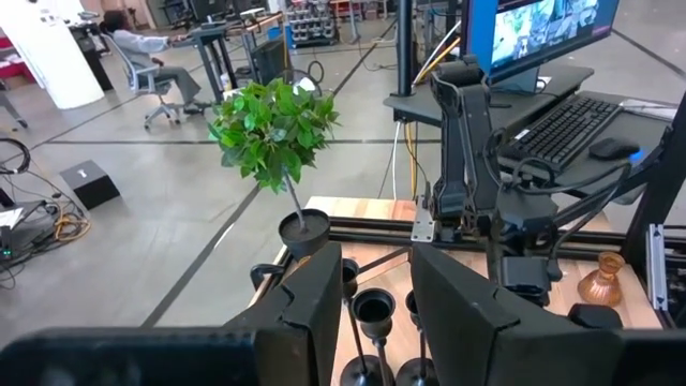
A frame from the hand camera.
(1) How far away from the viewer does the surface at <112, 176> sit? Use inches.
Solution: 131.8 inches.
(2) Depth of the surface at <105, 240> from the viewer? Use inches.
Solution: 98.8 inches.
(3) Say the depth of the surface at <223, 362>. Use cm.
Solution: 3.6 centimeters.
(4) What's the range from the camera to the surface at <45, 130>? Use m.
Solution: 4.631 meters.
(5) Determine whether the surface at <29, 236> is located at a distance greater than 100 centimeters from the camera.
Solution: Yes.
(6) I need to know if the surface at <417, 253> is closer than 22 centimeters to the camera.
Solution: Yes.
